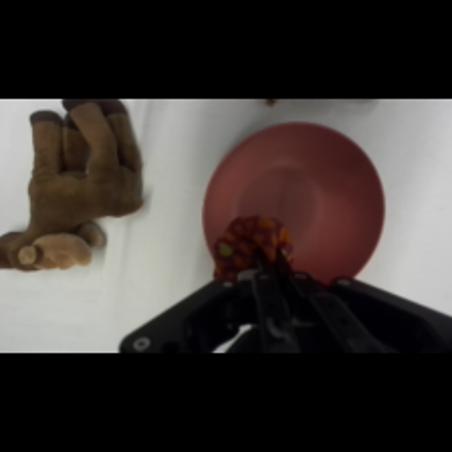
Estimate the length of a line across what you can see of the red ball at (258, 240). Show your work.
Actual size ≈ 5.0 cm
Edges: (214, 255), (287, 232)
Apparent size = √((287 − 214)² + (255 − 232)²) = 77 px
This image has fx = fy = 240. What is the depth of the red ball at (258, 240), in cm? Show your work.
Distance from the camera = focal length × actual size / apparent size = 240 × 5.0 / 77 = 15.6 cm
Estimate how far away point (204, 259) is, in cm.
30.5
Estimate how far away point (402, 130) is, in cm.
28.2
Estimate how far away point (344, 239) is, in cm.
26.9
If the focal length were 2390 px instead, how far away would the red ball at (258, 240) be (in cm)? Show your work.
Distance from the camera = focal length × actual size / apparent size = 2390 × 5.0 / 77 = 155.2 cm
